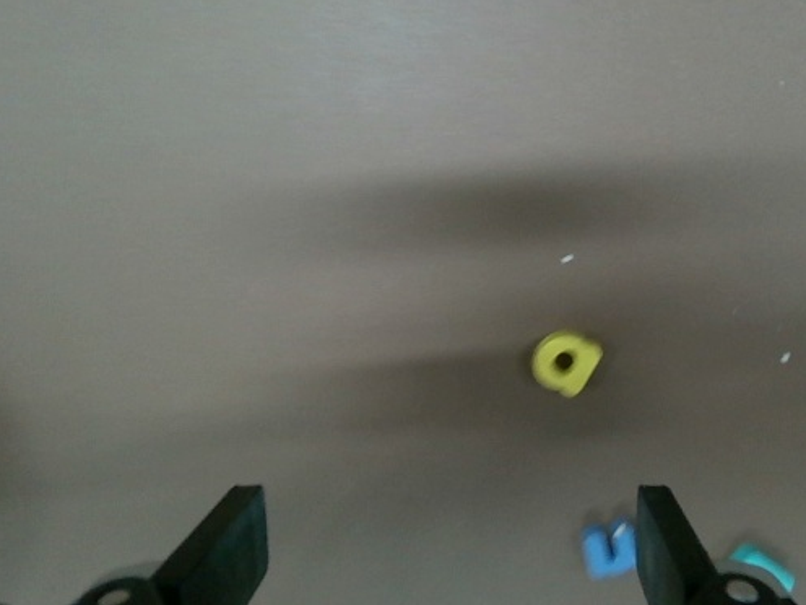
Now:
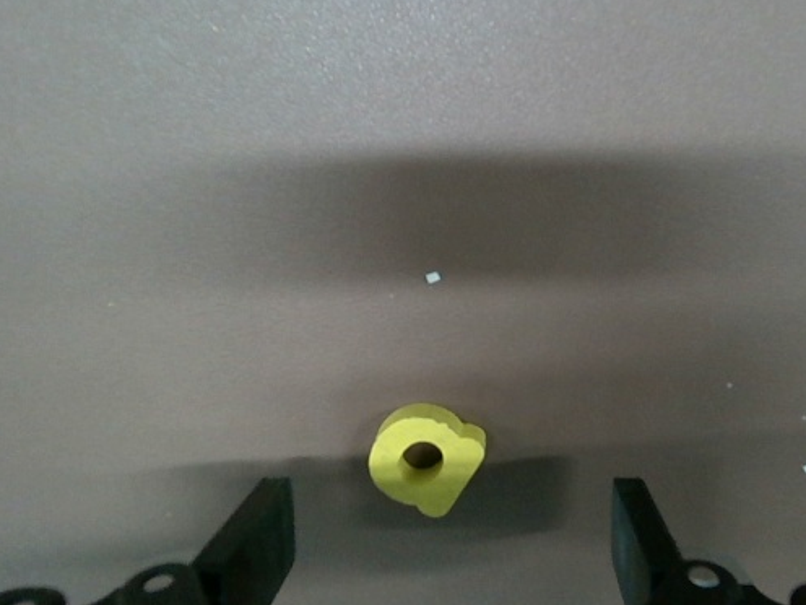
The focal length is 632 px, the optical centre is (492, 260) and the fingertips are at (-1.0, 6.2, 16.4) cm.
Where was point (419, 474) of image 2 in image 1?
[561, 371]
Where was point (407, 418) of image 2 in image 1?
[556, 338]
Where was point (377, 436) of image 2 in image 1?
[542, 344]
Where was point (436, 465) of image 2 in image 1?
[571, 366]
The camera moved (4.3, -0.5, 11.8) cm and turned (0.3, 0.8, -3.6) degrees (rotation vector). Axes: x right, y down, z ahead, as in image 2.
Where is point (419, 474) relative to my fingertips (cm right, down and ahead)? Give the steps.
In image 1: (561, 371)
Lens distortion: small
With the camera's turn undone = (561, 371) rotated by (-0.3, -0.8, 3.6) degrees = (545, 378)
Disparity in x = 545 − 419 = 126 px
Pixels from centre = 545 − 492 = 53 px
Depth = (focal length × move right − pixels from centre × move ahead) / disparity = (632 × 4.3 − 53 × 11.8) / 126 = (2717.6 − 625.4) / 126 = 2092.2 / 126 = 16.6 cm
Right of the camera = (x − centre x) × depth / focal length = (419 − 492) × 16.6 / 632 = -1.9 cm
Down from the camera = (y − centre y) × depth / focal length = (474 − 260) × 16.6 / 632 = 5.6 cm
From the fingertips = (right, down, depth) − fingertips = (-1.9, 5.6, 16.6) − (-1.0, 6.2, 16.4) = (-0.9, -0.6, 0.2) cm
Would the fingertips close on that exact spot? yes
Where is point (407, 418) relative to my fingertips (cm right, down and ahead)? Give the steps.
In image 1: (556, 338)
Lens distortion: small
With the camera's turn undone = (556, 338) rotated by (-0.3, -0.8, 3.6) degrees = (542, 345)
Disparity in x = 542 − 407 = 135 px
Pixels from centre = 542 − 492 = 50 px
Depth = (focal length × move right − pixels from centre × move ahead) / disparity = (632 × 4.3 − 50 × 11.8) / 135 = (2717.6 − 590) / 135 = 2127.6 / 135 = 15.8 cm
Right of the camera = (x − centre x) × depth / focal length = (407 − 492) × 15.8 / 632 = -2.1 cm
Down from the camera = (y − centre y) × depth / focal length = (418 − 260) × 15.8 / 632 = 4.0 cm
From the fingertips = (right, down, depth) − fingertips = (-2.1, 4.0, 15.8) − (-1.0, 6.2, 16.4) = (-1.1, -2.2, -0.6) cm
Would the fingertips close on that exact spot? no
